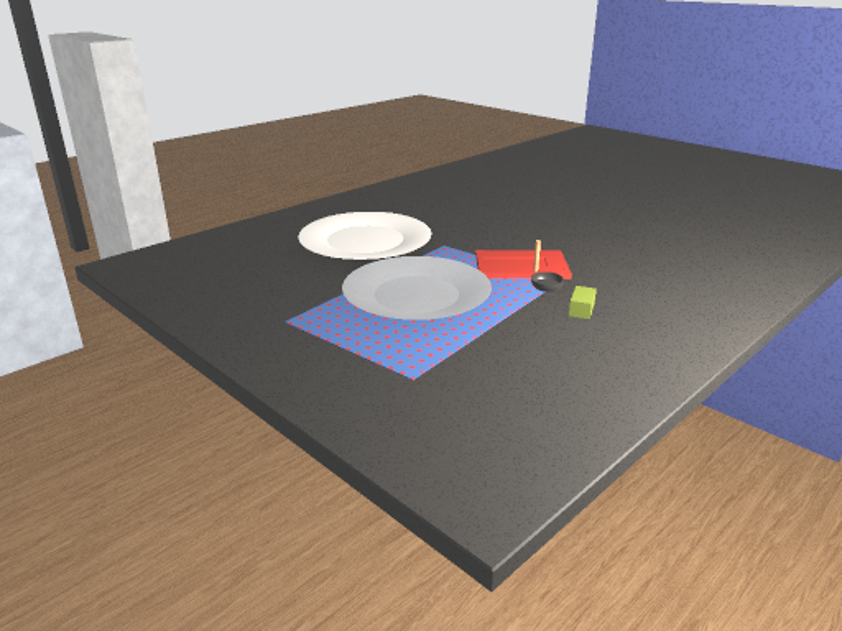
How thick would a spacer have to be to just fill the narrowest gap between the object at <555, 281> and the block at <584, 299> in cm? 3.2
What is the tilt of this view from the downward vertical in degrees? 62
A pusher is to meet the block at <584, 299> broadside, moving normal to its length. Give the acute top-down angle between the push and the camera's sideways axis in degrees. 20
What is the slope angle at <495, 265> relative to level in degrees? 1
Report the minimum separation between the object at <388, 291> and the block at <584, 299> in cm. 11.8
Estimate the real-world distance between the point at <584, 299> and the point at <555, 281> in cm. 10.9
